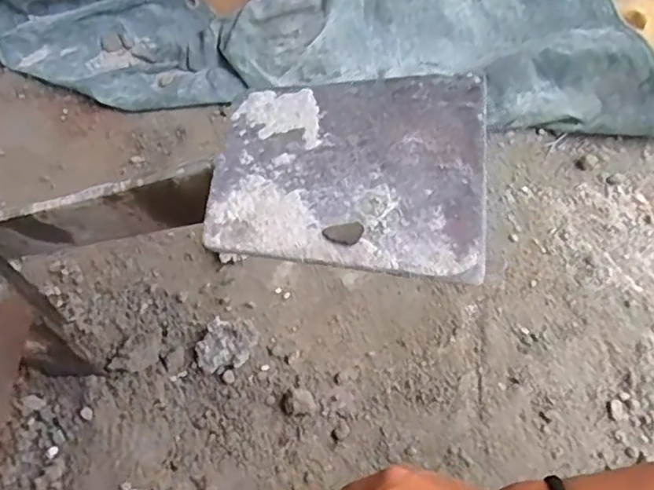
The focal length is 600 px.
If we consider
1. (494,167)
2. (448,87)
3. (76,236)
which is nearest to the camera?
(448,87)

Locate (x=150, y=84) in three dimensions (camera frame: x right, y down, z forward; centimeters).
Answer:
(-23.3, -21.2, 79.5)

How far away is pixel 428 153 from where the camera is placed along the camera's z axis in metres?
0.333

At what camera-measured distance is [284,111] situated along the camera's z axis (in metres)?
0.360

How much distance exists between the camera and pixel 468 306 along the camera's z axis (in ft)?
2.109

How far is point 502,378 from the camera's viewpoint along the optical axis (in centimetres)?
59.8

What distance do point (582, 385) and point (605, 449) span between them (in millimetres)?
61

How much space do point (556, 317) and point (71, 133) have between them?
0.629 meters

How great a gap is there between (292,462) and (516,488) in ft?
0.792

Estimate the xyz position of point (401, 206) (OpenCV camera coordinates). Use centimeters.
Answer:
(3.9, -2.0, 31.9)

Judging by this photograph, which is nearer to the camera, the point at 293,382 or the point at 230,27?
the point at 293,382

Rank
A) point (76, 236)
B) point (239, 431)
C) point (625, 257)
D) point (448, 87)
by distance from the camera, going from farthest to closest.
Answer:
point (625, 257) > point (239, 431) > point (76, 236) > point (448, 87)

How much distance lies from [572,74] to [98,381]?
2.089 feet

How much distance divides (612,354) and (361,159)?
416 mm

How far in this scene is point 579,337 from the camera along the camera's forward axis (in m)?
0.619

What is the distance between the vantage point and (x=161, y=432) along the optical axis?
57.0 cm

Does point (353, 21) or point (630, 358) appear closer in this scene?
point (630, 358)

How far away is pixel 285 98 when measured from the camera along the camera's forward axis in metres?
0.365

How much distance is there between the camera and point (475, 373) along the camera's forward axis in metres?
0.603

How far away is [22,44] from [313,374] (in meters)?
0.601

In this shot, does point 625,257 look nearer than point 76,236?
No

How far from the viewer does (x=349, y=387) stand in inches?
23.98

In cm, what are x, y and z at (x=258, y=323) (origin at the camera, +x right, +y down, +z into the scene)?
(-7.3, 8.4, 64.4)
